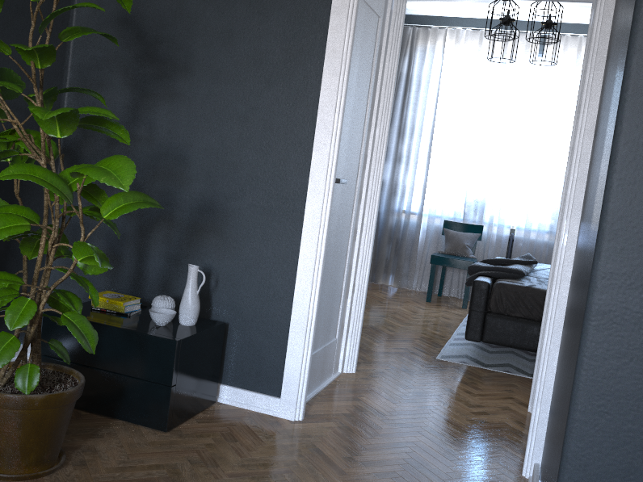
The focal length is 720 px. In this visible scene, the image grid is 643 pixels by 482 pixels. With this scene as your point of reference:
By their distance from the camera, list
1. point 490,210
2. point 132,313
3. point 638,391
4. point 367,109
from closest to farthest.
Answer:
point 638,391 → point 132,313 → point 367,109 → point 490,210

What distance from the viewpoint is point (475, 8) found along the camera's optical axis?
7.40 metres

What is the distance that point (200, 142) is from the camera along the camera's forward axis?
132 inches

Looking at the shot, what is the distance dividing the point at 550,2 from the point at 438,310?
2.89 metres

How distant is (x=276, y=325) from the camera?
3295 mm

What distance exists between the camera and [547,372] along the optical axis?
2.91m

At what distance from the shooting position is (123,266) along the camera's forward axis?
3.52 metres

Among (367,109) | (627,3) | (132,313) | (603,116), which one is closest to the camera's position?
(627,3)

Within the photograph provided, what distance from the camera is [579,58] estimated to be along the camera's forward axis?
7.05 m

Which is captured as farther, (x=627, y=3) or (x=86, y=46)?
(x=86, y=46)

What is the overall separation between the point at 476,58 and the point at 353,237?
13.6ft

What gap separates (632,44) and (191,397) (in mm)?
2184

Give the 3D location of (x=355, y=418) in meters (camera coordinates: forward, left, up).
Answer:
(3.40, -0.16, -0.84)

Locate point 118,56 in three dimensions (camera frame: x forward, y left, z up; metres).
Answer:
(3.47, 1.00, 0.91)

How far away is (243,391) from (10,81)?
168 centimetres

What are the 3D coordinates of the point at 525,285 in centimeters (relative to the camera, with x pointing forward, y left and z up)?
(478, -135, -29)

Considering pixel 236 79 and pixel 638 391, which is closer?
pixel 638 391

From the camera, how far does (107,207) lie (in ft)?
7.73

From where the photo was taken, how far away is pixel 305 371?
325 centimetres

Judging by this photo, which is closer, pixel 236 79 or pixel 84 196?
pixel 84 196

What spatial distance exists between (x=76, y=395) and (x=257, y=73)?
1635 millimetres

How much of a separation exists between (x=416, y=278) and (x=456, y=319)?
4.59ft

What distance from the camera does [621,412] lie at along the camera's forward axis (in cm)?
180
